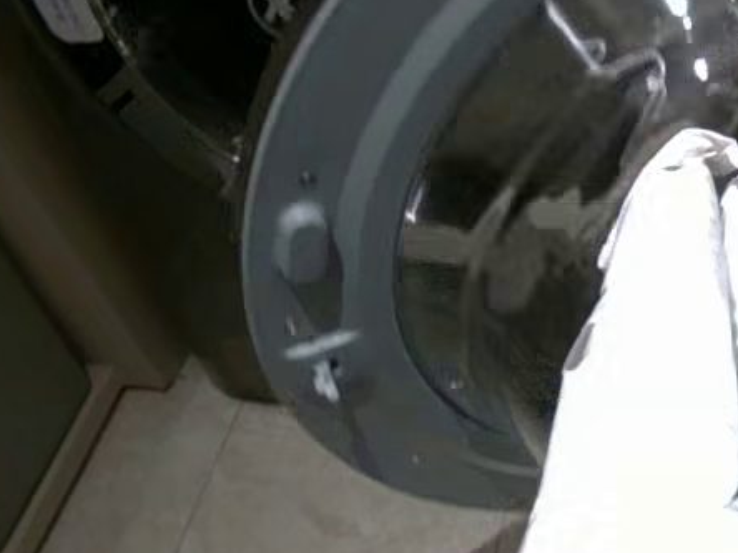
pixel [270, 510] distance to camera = 1.24 metres
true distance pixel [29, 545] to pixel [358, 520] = 0.34 metres
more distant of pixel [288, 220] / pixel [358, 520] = Pixel [358, 520]
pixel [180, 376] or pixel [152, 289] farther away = Pixel [180, 376]
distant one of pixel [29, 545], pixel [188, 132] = Pixel [29, 545]
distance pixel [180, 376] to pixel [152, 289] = 0.21 metres
